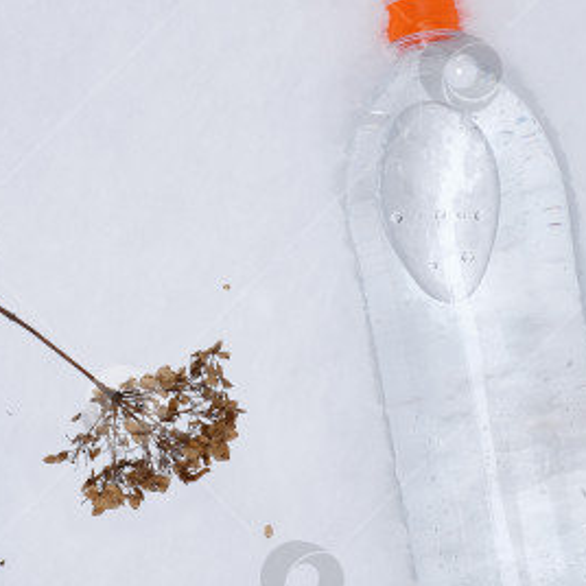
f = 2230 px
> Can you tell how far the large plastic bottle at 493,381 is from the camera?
about 1081 millimeters
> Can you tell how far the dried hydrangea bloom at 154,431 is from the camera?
about 930 millimeters
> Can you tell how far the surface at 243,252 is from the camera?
about 1087 millimeters
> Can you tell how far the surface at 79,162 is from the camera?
about 1087 millimeters
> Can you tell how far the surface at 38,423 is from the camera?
about 1079 millimeters
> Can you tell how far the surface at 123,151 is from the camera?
about 1088 millimeters
